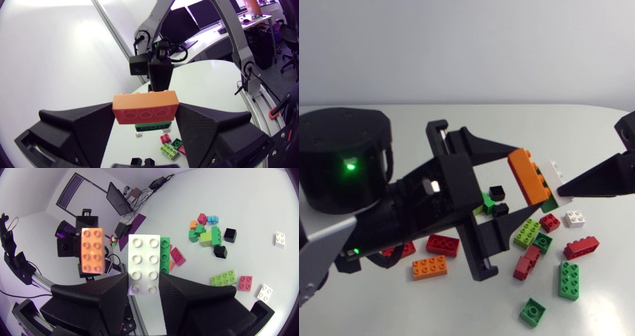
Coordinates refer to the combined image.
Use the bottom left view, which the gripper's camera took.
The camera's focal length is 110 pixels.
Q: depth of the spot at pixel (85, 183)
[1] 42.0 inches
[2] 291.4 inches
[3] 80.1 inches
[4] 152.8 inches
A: [3] 80.1 inches
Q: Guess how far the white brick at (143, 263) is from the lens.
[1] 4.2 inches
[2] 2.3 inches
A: [1] 4.2 inches
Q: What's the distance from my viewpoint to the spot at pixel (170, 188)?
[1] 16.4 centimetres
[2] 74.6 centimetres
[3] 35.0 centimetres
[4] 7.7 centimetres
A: [2] 74.6 centimetres
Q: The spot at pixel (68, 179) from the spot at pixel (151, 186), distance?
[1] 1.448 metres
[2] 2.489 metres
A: [2] 2.489 metres
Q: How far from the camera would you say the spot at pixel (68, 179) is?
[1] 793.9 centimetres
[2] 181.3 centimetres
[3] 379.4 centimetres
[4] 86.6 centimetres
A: [2] 181.3 centimetres
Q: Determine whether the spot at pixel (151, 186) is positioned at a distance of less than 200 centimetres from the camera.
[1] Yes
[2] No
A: [1] Yes
